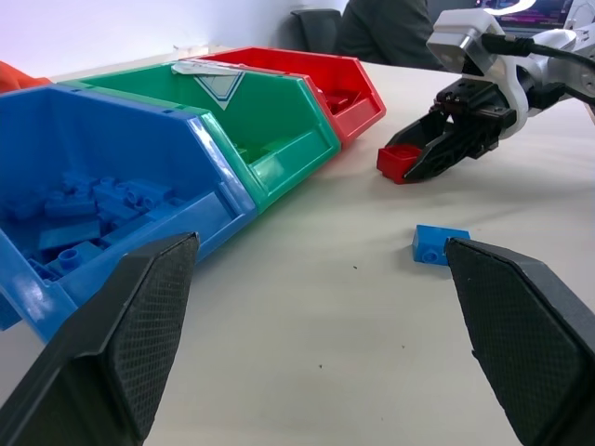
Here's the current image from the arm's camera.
From the camera's viewpoint, the farther of pixel x=5, y=239 and pixel x=281, y=228 is pixel x=281, y=228.
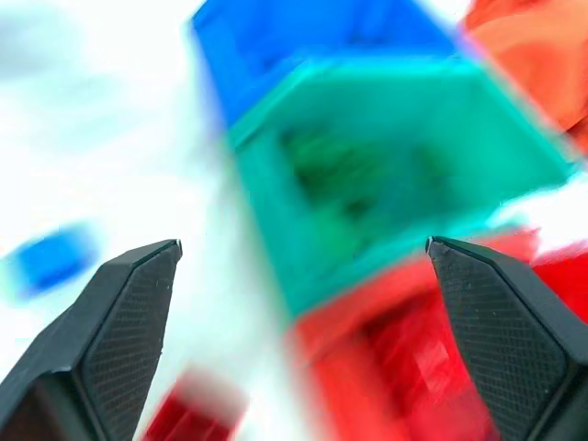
From the camera's viewpoint, the farther of pixel x=552, y=87 and pixel x=352, y=276 is pixel x=552, y=87.
